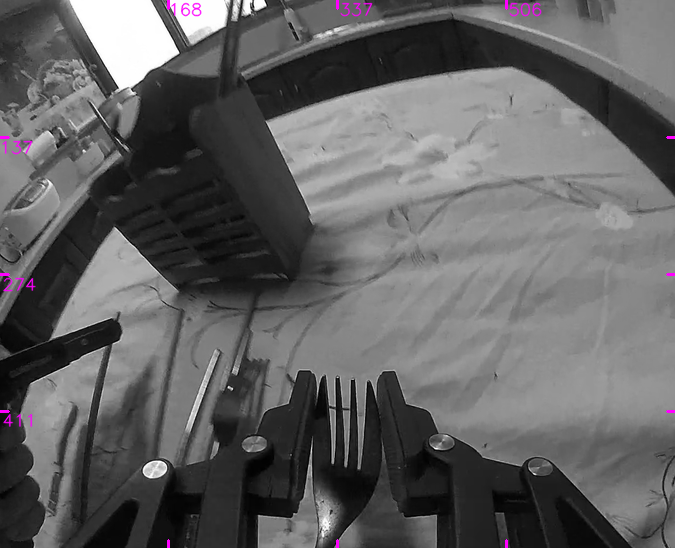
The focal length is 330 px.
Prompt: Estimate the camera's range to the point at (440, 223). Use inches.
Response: 9.1

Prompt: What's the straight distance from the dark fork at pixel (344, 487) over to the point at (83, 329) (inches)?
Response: 8.5

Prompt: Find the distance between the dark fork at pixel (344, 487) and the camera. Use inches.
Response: 3.5

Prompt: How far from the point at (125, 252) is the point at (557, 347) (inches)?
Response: 20.7

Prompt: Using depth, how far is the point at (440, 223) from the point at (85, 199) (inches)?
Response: 51.3

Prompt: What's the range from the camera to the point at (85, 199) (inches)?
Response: 38.5

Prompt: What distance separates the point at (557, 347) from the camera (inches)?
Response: 5.6

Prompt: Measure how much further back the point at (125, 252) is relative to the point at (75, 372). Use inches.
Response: 5.7

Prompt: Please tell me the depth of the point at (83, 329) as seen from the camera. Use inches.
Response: 7.4

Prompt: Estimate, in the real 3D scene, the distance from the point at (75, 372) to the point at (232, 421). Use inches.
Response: 10.5

